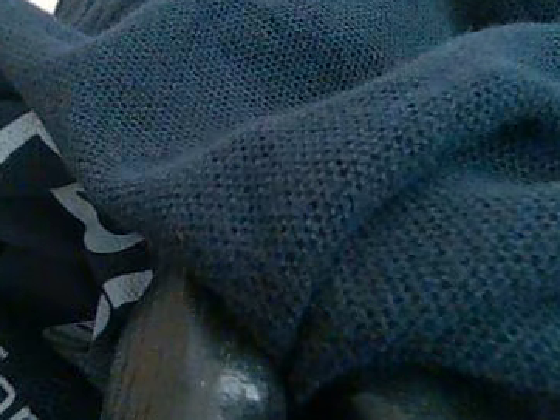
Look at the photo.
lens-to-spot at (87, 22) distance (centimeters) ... 10.7
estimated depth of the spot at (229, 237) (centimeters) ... 5.9
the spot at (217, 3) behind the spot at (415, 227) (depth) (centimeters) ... 2.6
